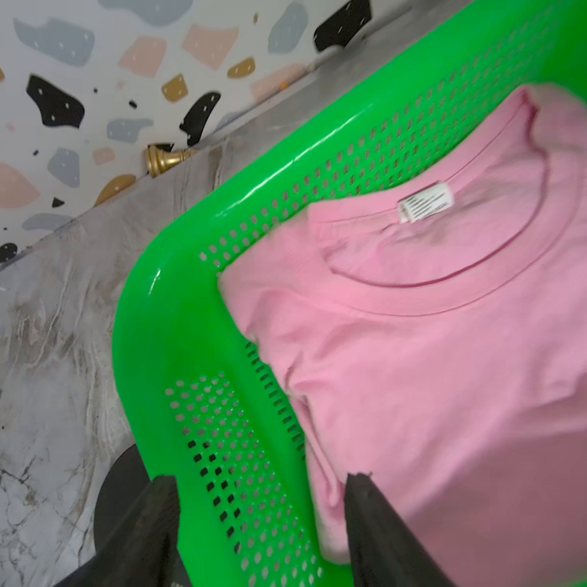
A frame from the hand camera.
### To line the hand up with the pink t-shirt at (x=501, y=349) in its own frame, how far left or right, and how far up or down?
140 mm right; 24 mm down.

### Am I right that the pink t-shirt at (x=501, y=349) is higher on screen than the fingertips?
Yes.

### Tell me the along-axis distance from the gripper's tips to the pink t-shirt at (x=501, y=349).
Around 100 mm.

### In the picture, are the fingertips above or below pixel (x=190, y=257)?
Below.

